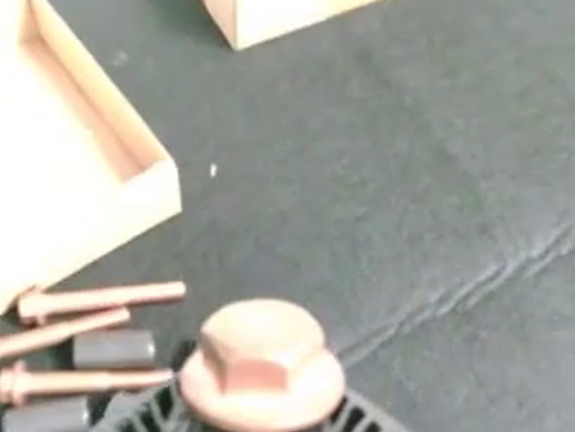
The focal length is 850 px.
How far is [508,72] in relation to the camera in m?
0.48

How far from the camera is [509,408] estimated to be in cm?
38.2

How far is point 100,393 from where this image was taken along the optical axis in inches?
14.67

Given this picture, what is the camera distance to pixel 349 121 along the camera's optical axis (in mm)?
458

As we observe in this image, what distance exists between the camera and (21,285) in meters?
0.38

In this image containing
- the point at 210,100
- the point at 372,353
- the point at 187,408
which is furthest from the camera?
the point at 210,100

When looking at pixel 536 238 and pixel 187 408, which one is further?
pixel 536 238

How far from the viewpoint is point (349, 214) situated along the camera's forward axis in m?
0.43

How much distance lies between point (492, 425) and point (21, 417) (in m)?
0.21

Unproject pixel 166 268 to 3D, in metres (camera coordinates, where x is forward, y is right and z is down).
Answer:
(0.407, -0.057, 0.025)

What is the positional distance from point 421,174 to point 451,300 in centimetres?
7.3

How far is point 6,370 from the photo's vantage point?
1.245 ft

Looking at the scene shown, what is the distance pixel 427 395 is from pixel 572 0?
0.27m

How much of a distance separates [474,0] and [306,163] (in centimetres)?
15.7

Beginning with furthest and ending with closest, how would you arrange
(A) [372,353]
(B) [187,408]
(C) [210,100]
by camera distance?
(C) [210,100] > (A) [372,353] > (B) [187,408]

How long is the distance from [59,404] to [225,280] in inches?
3.69

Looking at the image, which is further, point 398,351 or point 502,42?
point 502,42

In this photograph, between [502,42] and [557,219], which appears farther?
[502,42]

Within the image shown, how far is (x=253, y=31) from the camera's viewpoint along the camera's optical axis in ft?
1.54

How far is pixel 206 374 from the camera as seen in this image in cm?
12.0

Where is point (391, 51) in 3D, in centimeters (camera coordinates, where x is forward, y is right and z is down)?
(48.6, 5.9, -9.2)

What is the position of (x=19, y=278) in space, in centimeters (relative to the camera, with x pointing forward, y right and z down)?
(38.0, -11.7, 2.8)

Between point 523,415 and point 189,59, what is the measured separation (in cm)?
25.5
